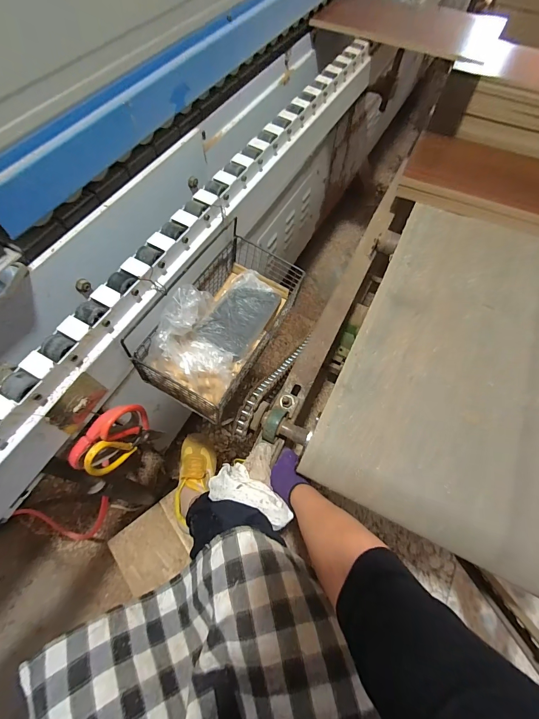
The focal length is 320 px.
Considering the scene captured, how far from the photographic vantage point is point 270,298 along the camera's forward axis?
21.05 inches

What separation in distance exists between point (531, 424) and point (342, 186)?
4.770ft

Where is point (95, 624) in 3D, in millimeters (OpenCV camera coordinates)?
(-221, 336, 410)

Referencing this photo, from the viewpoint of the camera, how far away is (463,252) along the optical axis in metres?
0.723

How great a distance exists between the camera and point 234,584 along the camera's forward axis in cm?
39.7

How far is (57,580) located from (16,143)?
3.879 feet

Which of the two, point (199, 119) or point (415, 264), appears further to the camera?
point (415, 264)

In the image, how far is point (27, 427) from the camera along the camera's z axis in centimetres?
32.6

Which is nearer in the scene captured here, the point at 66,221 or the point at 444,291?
the point at 66,221

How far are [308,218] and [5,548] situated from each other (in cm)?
159.5

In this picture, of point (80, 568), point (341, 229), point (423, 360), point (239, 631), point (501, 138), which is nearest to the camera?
point (239, 631)

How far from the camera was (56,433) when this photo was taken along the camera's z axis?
364 mm

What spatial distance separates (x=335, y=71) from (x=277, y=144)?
0.869 ft

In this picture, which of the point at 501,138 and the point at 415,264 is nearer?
the point at 415,264

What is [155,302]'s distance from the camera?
40.2 centimetres

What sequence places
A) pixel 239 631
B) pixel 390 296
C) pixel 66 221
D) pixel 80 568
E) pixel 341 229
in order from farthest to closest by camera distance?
pixel 341 229 > pixel 80 568 > pixel 390 296 > pixel 66 221 > pixel 239 631

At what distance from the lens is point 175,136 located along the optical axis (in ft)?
1.716

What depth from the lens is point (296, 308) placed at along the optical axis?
1496mm

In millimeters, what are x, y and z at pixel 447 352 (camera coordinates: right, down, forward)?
(330, -13, 598)

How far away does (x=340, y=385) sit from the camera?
551mm

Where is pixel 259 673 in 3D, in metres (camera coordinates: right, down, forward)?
(-0.011, 0.357, 0.367)

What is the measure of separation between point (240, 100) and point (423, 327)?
567 millimetres

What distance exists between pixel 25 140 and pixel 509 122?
1.095 meters
